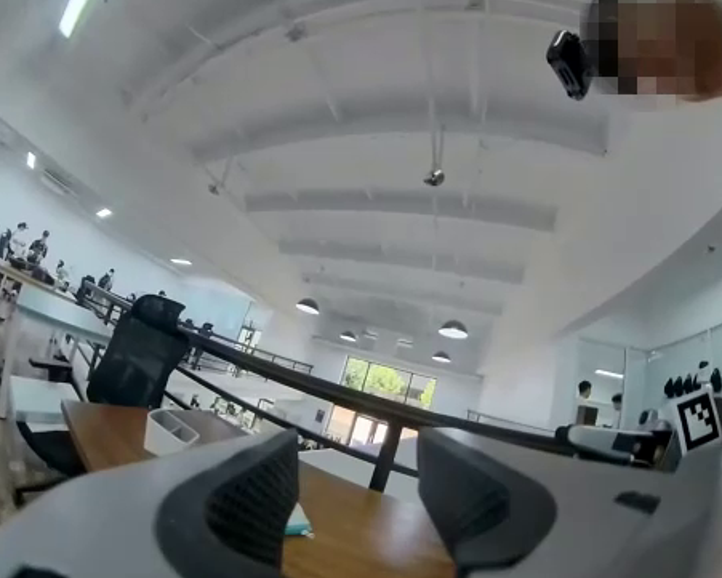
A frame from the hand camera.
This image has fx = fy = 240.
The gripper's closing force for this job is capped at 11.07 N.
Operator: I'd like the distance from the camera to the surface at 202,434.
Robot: The camera is 2.0ft from the surface at 202,434.
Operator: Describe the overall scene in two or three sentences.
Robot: A tilted, wide-angle view shows a bright indoor space with a high white ceiling, beams and hanging dome lamps. Two dark gripper fingers reach in from the bottom over a wooden surface, with a dark railing behind them. People and desks can be seen in the background, and a large window shows greenery outside.
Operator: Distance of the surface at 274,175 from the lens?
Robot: Looks like 12.1ft.
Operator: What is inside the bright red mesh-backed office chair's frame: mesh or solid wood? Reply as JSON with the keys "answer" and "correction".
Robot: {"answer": "mesh", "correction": "The office chair is black, not bright red."}
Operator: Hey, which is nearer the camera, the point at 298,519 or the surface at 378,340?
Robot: The point at 298,519.
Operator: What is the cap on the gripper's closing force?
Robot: 11.07 N
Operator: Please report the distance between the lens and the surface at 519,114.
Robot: That's 6.2ft.
